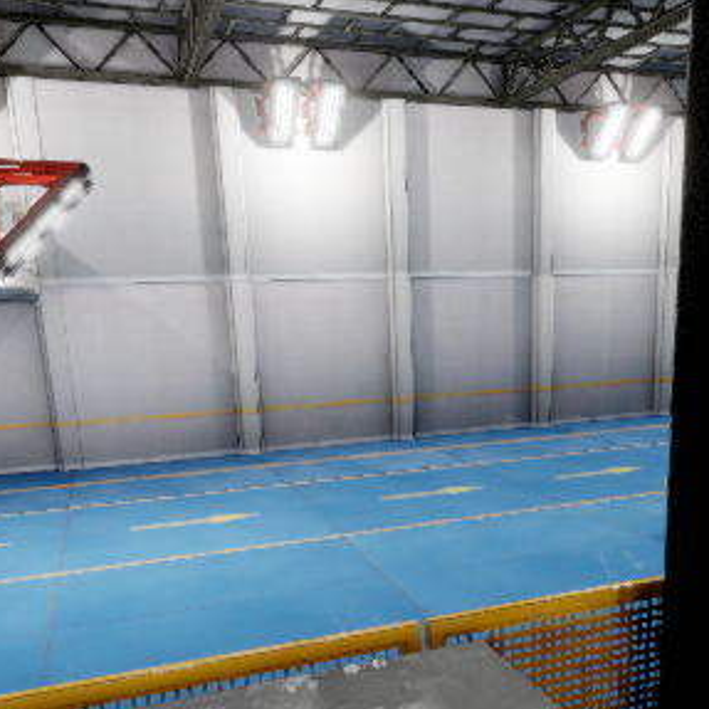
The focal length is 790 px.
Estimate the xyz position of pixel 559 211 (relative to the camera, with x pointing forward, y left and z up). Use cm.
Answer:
(2123, -545, 359)

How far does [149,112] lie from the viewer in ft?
60.0

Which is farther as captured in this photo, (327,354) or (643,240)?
(643,240)

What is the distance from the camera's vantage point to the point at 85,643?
8.36 meters

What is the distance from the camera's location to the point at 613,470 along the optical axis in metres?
15.5

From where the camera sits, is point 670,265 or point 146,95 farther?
point 670,265

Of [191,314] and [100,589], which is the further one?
[191,314]

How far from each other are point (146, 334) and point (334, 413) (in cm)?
470

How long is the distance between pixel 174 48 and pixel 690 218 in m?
17.3

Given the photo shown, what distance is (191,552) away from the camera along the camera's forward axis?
11.4 metres

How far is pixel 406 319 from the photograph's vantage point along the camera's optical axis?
19899mm

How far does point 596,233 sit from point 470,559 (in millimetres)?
13579

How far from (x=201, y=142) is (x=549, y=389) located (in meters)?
10.4

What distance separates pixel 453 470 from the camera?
636 inches

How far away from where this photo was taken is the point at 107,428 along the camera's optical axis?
18242mm

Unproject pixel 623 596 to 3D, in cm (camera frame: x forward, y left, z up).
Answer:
(324, -118, -106)

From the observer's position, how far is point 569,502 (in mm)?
13152

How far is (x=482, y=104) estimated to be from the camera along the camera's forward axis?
20.4 m

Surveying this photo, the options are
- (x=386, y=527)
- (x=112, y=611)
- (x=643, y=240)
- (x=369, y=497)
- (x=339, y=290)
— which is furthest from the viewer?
(x=643, y=240)

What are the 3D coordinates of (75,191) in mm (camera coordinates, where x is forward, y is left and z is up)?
(10200, 3250, 1817)

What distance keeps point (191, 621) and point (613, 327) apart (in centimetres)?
1639

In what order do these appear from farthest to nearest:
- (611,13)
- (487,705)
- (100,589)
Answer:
(611,13) → (100,589) → (487,705)

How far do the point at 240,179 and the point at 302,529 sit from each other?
9.24 metres
